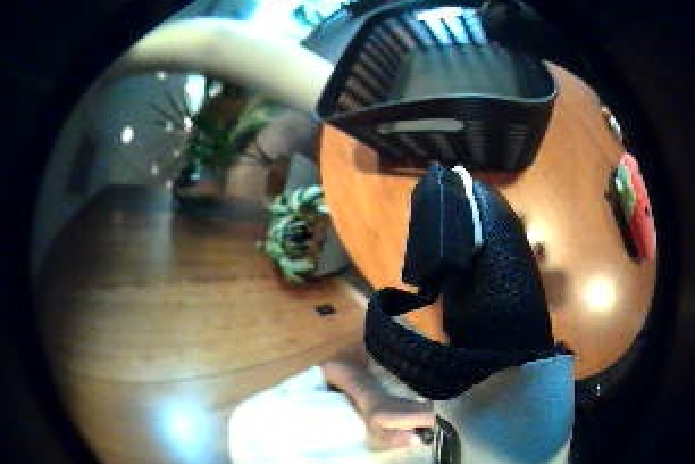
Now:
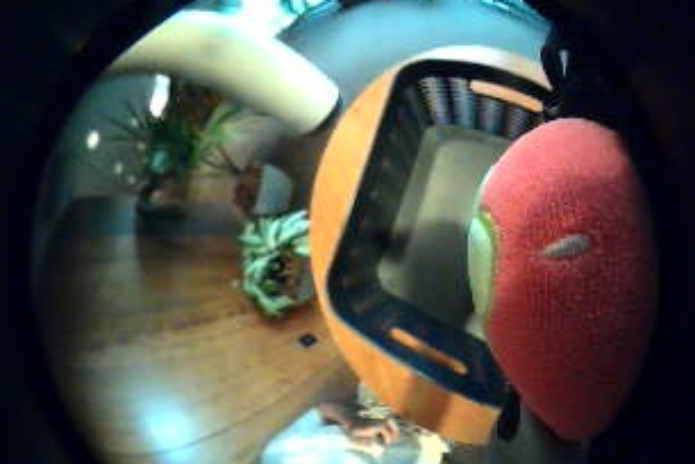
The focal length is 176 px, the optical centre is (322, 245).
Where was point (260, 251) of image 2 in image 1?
[284, 216]
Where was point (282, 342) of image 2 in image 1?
[298, 307]
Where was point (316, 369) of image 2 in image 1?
[331, 337]
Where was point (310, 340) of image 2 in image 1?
[327, 310]
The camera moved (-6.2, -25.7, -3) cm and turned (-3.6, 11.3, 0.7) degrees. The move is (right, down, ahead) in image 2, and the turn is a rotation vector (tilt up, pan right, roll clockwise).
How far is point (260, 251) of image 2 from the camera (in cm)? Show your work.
Match in image 1: (284, 216)
Lens distortion: small
Without the rotation = (284, 216) rotated by (3.6, -11.3, -0.7) degrees = (244, 203)
Shift in y = 203 - 251 = -48 px
Pixels from centre = 203 - 245 = -42 px
Depth = (focal length * move down - pixels from centre * move ahead) / shift = (176 * (-25.7) - (-42) * (-3)) / (-48) = (-4523.2 - 126) / (-48) = -4649.2 / (-48) = 96.9 cm
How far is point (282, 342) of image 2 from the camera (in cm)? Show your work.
Match in image 1: (298, 307)
Lens distortion: too large to triangulate
Depth ≈ 84.0 cm
